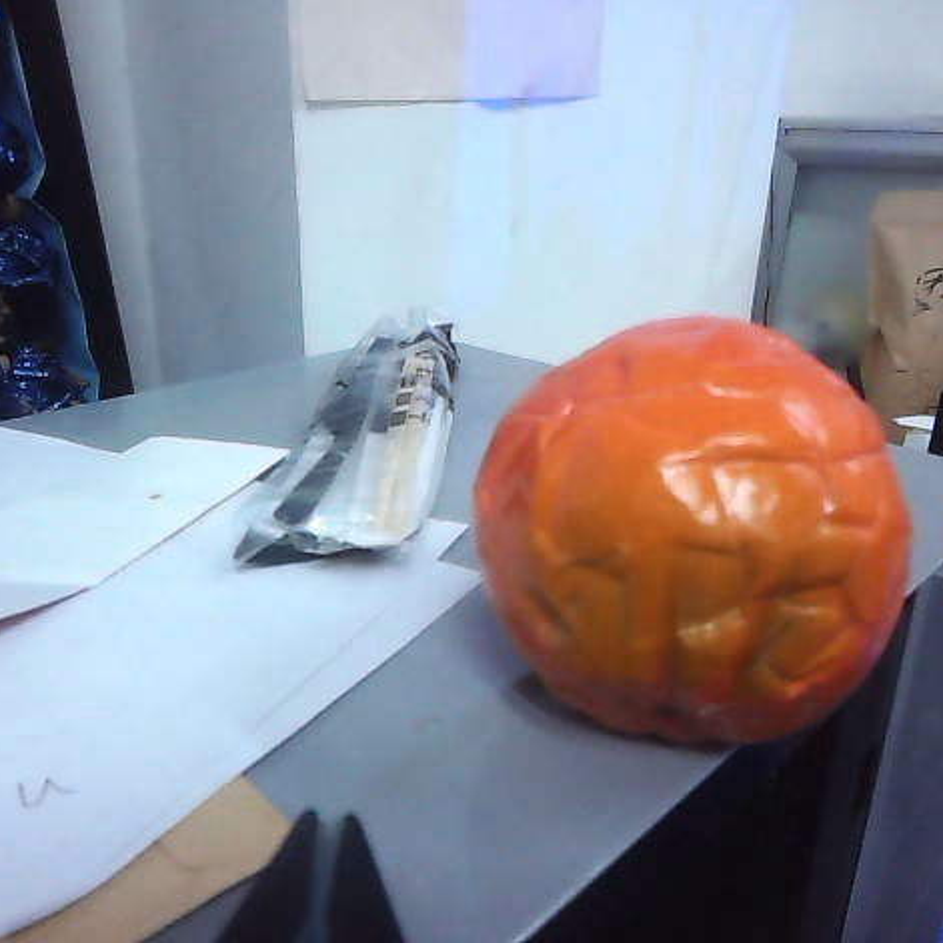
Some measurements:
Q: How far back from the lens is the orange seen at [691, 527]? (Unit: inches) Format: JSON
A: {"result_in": 5.3}
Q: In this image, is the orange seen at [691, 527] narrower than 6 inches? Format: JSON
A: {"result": true}
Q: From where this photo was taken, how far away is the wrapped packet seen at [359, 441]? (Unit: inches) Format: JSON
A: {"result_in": 11.7}
